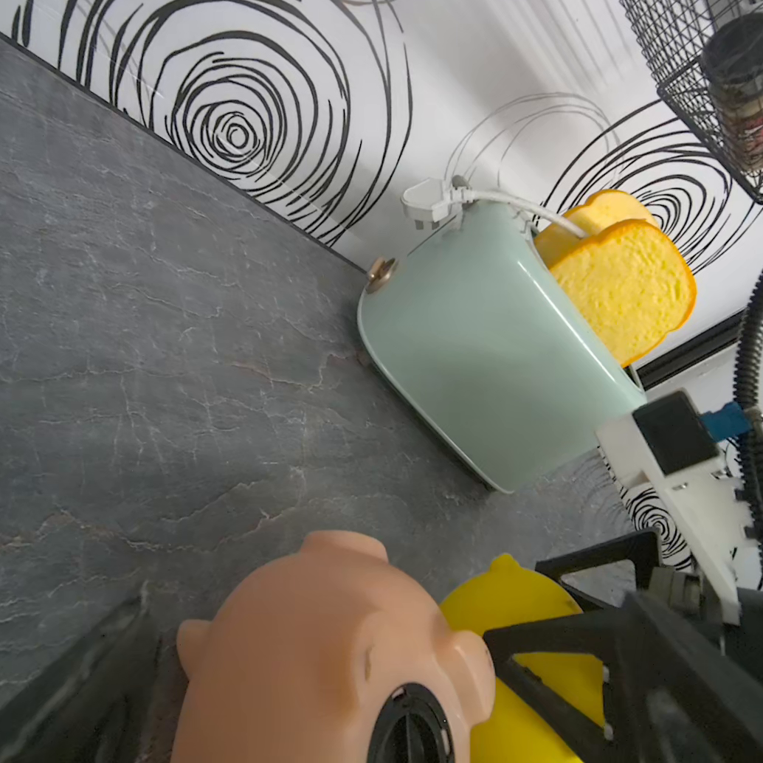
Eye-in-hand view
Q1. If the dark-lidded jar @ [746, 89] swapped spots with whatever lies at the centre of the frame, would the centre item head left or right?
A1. Right.

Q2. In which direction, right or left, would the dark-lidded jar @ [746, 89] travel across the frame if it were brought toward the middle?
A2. Left.

